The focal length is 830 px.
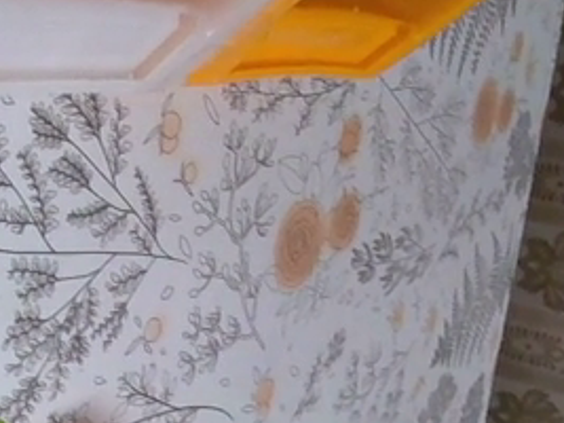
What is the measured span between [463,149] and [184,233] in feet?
0.879

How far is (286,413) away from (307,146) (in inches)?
4.86

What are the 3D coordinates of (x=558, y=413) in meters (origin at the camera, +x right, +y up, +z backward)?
(0.233, -0.172, -0.715)

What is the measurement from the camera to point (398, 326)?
1.566ft

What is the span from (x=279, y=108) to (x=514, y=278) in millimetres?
398

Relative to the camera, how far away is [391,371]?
0.482 meters

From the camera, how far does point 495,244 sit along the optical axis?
60.6 centimetres

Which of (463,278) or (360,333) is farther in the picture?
(463,278)

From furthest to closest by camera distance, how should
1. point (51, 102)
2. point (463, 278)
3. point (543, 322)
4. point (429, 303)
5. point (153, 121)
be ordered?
point (543, 322)
point (463, 278)
point (429, 303)
point (153, 121)
point (51, 102)

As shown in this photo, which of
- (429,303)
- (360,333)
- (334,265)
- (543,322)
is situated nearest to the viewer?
(334,265)

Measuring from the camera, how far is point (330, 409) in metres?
0.419

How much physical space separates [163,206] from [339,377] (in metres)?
0.186

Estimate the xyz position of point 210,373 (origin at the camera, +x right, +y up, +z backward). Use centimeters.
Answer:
(-2.8, -6.3, -31.6)

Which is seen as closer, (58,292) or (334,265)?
(58,292)

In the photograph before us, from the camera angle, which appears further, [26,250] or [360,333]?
[360,333]

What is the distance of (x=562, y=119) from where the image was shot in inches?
27.03

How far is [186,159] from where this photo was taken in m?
0.278

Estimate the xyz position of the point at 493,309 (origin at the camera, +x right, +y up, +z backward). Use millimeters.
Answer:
(157, -75, -638)

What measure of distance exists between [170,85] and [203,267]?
0.102 metres

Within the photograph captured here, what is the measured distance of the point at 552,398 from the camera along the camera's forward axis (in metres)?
0.717

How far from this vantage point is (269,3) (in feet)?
0.641

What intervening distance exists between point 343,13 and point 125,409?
146 mm

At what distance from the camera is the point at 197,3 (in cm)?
19.5
